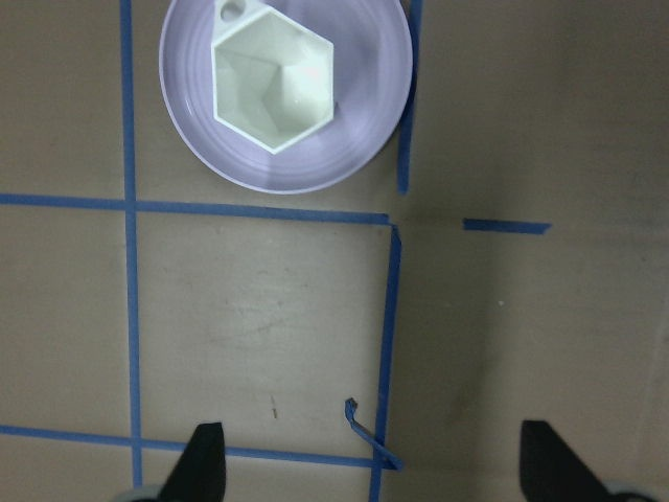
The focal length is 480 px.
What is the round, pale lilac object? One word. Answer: Plate
What is the separation between the fingertips and the spot near column 275, row 89, in cm? Leave out the unit. Answer: 31.5
Distance the end effector must still advance to draw level with the plate near column 366, row 131, in cm? Leave out the unit. Answer: 25.2
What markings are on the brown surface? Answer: Blue lines forming a grid
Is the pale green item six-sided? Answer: Yes, it's a hexagon
